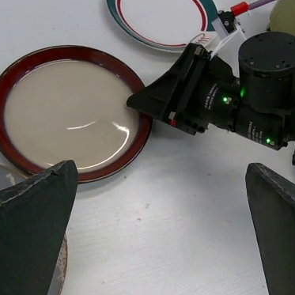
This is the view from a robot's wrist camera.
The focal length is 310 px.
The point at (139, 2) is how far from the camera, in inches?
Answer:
20.6
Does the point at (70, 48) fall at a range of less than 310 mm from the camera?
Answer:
No
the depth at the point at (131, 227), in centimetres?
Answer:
37.6
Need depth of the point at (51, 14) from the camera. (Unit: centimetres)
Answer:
48.0
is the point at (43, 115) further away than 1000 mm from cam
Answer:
No
